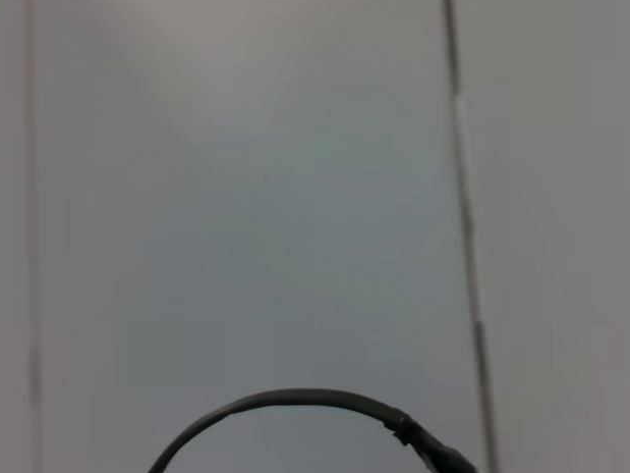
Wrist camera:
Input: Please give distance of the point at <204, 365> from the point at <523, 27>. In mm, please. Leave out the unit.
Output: 345
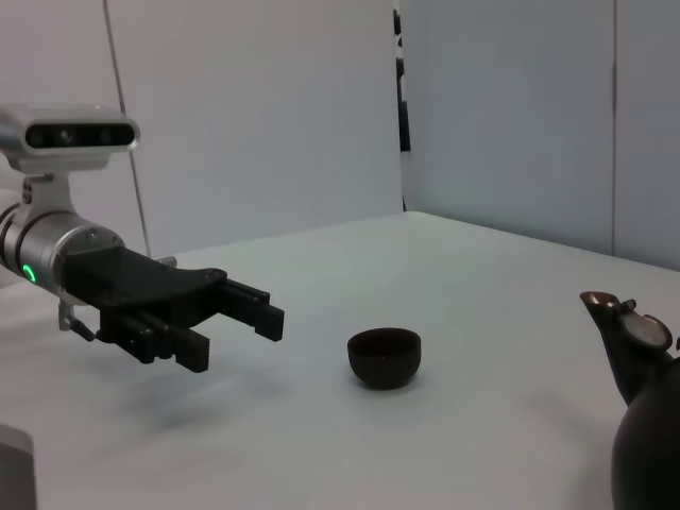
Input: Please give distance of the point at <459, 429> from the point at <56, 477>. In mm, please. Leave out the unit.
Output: 231
